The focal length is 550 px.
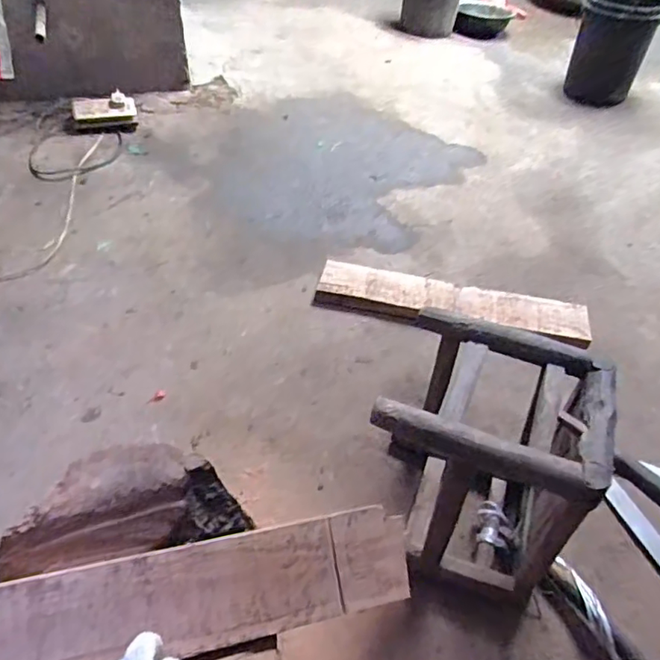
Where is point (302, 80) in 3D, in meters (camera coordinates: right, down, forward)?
(-0.119, -1.058, 2.338)

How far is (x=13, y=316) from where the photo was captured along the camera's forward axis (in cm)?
133.1

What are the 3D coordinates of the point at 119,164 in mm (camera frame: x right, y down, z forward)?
(-638, -502, 1675)

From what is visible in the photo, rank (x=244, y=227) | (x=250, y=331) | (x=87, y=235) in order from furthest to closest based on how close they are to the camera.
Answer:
(x=244, y=227) > (x=87, y=235) > (x=250, y=331)

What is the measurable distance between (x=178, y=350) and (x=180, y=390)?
141 millimetres

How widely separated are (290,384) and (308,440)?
17.9cm

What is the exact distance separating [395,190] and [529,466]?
1.298 metres

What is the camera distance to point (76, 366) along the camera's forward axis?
51.17 inches

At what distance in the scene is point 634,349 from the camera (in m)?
1.407

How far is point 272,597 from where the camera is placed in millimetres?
617

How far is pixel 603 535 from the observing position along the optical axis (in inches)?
39.98

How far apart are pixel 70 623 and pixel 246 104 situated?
73.45 inches

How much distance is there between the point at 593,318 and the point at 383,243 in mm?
605

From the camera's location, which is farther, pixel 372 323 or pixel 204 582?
pixel 372 323

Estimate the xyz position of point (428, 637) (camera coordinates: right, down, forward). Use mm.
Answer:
(159, 495, 888)

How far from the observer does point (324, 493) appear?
1.073 m

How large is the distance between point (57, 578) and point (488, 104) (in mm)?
2386

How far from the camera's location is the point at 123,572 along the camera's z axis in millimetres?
585

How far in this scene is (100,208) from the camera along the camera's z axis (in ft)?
5.233

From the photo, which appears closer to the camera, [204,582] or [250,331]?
[204,582]

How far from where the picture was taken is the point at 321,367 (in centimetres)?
132.4

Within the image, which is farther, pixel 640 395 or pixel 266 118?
pixel 266 118

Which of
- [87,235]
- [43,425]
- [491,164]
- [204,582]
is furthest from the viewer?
[491,164]
